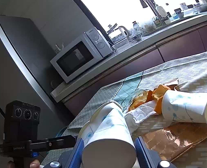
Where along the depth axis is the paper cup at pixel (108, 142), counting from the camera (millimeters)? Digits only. 91
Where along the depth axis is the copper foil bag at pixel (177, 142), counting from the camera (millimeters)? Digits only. 133
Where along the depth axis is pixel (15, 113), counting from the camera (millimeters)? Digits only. 186
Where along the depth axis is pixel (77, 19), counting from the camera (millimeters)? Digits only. 1174
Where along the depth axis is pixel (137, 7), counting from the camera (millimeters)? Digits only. 1183
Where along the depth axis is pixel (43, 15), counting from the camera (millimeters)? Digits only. 1153
